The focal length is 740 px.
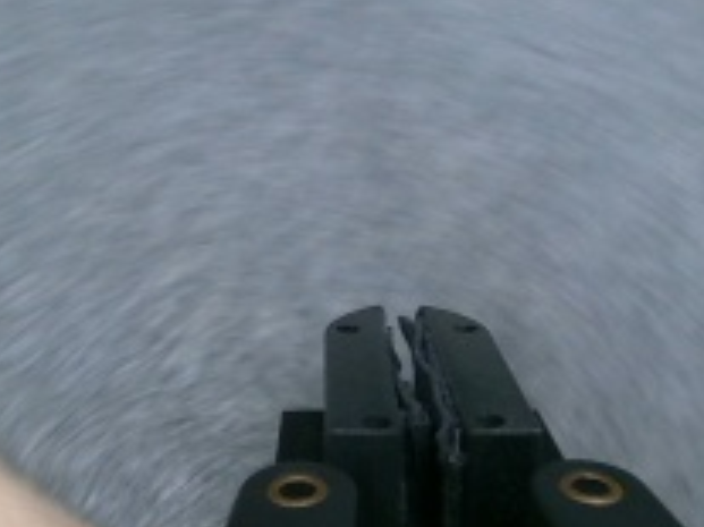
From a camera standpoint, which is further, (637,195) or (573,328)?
(637,195)

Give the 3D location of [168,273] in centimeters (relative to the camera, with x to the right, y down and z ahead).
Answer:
(-3.6, 0.2, 14.4)

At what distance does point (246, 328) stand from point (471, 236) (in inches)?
1.98

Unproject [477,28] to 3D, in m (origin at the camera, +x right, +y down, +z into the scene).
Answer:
(0.030, -0.056, 0.182)

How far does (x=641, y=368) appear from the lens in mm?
134

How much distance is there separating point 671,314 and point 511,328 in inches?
1.20

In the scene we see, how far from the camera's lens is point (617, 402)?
0.129 metres

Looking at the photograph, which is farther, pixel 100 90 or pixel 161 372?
pixel 100 90

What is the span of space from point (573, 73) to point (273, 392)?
10.5cm

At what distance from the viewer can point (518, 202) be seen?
160 millimetres

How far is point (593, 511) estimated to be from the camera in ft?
0.211

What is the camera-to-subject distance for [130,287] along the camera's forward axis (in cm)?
14.3

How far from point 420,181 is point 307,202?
2.5cm

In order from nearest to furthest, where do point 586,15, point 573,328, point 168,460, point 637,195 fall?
point 168,460 → point 573,328 → point 637,195 → point 586,15

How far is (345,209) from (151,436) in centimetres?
6.1

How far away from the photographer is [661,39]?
0.595 ft

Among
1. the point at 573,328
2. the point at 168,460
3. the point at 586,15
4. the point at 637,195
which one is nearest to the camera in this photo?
the point at 168,460

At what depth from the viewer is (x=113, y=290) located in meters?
0.142

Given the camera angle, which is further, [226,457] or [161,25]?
[161,25]

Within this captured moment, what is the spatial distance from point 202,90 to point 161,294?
0.177ft

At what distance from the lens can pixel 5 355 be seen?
131 millimetres

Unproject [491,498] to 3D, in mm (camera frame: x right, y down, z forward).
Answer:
(14, 24, 75)

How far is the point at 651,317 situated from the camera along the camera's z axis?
14.1cm
